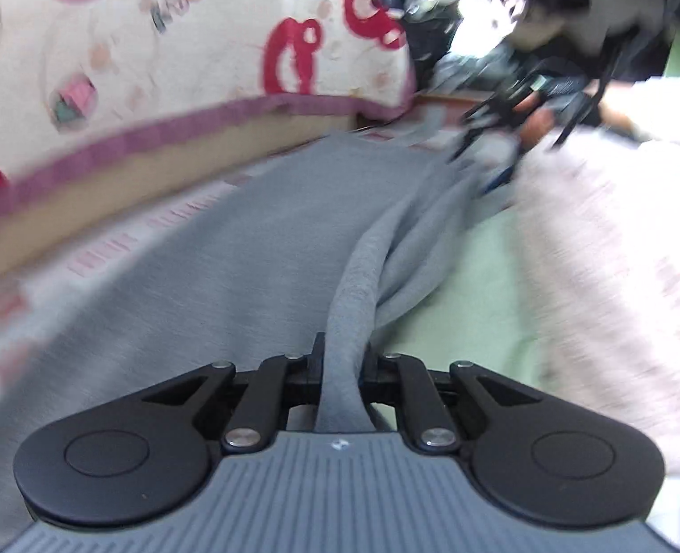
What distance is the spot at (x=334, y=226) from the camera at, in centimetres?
The z-distance from the camera to the spot at (x=334, y=226) is 36.4 centimetres.
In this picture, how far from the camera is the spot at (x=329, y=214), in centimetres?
From the lens, the spot at (x=329, y=214) is about 38.7 centimetres away.
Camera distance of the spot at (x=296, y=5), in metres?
Seen from the camera, the spot at (x=296, y=5) lies at a depth of 0.516 metres.
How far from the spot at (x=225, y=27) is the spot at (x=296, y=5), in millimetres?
The actual distance between the spot at (x=296, y=5) and the spot at (x=225, y=27) is close to 181 millimetres.
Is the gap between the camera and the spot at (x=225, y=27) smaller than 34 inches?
yep
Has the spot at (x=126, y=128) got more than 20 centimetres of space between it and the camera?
yep
